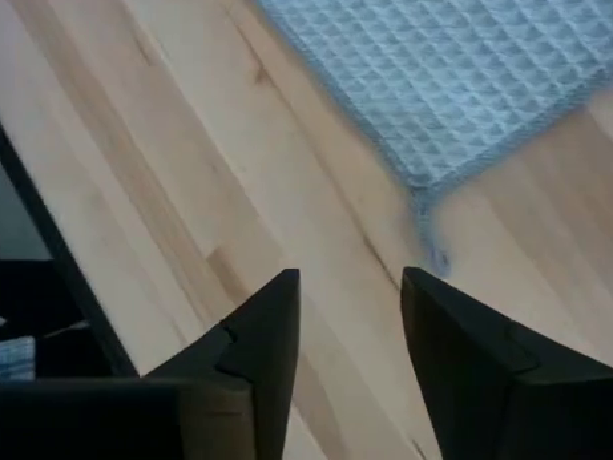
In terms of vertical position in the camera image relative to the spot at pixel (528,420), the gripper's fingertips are further up.
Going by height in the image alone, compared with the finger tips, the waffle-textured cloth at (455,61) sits higher.
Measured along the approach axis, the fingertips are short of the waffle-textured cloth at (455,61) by 7 cm.
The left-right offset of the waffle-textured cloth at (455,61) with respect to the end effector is 4 cm right.
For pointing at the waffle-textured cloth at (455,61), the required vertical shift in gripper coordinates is up.
